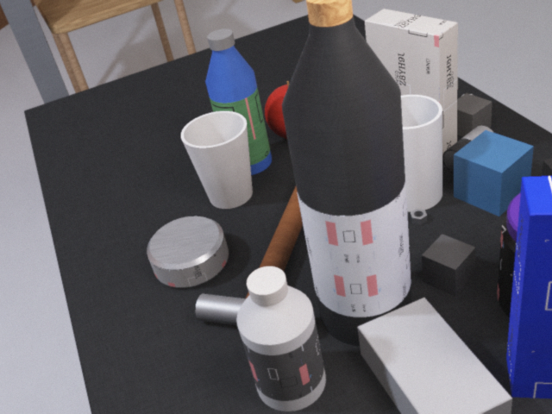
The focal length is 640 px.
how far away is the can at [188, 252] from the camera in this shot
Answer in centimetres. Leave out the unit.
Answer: 67.4
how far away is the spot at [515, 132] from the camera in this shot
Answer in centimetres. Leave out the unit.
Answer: 80.3
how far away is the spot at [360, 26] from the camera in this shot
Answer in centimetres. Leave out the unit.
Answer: 112.6
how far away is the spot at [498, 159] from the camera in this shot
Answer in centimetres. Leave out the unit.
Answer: 67.2
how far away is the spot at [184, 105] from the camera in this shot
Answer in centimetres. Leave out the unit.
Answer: 100.6
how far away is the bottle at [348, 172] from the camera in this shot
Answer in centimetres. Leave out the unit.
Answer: 46.5
